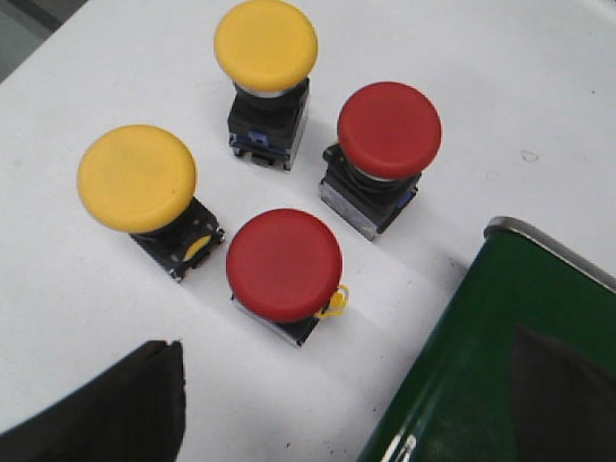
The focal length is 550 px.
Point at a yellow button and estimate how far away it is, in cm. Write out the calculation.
Pixel: (136, 177)
Edge pixels: (78, 179), (196, 179)
Apparent size = 196 - 78 = 118 px
Physical size ≈ 3.7 cm
Depth = focal length × physical size / apparent size = 550 × 3.7 / 118 = 17.2 cm
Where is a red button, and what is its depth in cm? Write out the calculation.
Pixel: (284, 262)
Edge pixels: (244, 225), (325, 306)
Apparent size = √((325 - 244)² + (306 - 225)²) = 115 px
Physical size ≈ 3.8 cm
Depth = focal length × physical size / apparent size = 550 × 3.8 / 115 = 18.2 cm
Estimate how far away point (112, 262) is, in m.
0.251
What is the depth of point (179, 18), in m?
0.291
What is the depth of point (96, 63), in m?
0.279
